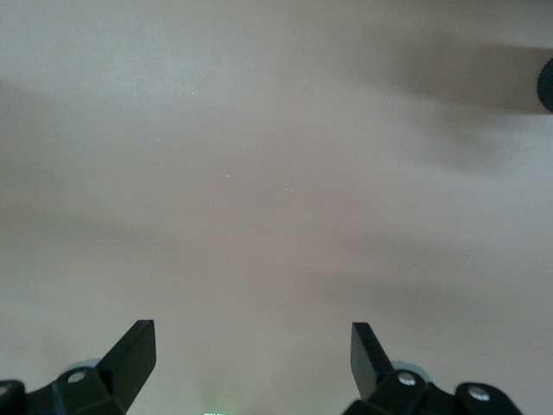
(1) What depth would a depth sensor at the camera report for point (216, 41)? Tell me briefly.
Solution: Its depth is about 51.9 cm.
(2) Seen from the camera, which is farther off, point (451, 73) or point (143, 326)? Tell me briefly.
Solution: Point (451, 73) is the farther one.
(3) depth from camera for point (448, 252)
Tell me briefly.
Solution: Depth: 57.5 cm.
